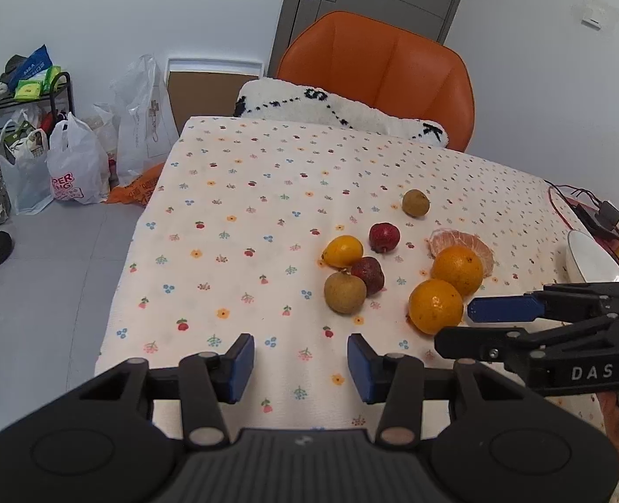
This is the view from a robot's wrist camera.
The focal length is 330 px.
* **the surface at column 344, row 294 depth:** 19.8 centimeters
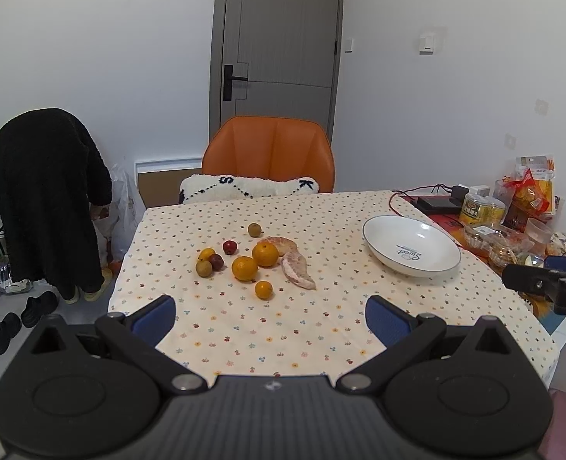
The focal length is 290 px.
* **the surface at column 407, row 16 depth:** 109.6 centimeters
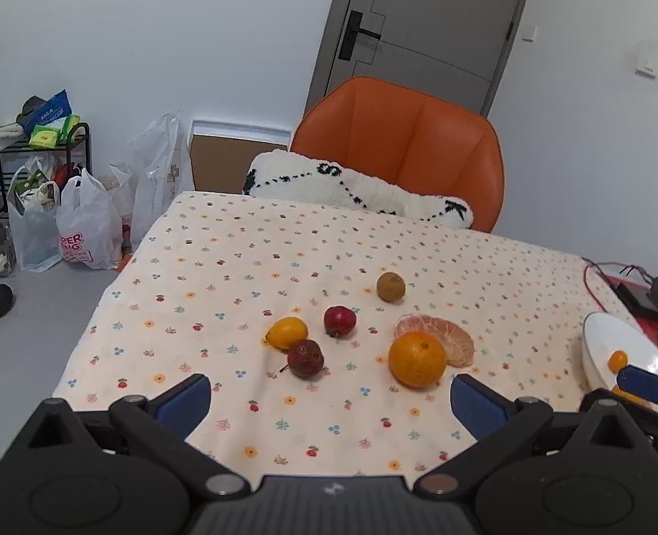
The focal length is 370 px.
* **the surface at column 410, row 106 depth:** 77.8 centimeters
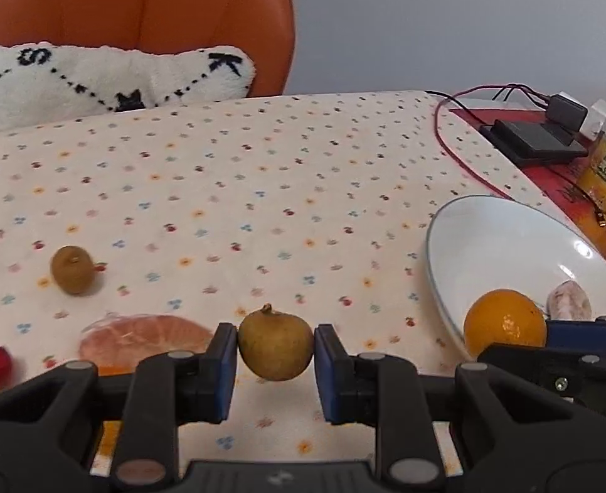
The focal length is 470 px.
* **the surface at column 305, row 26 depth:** 146.0 centimeters
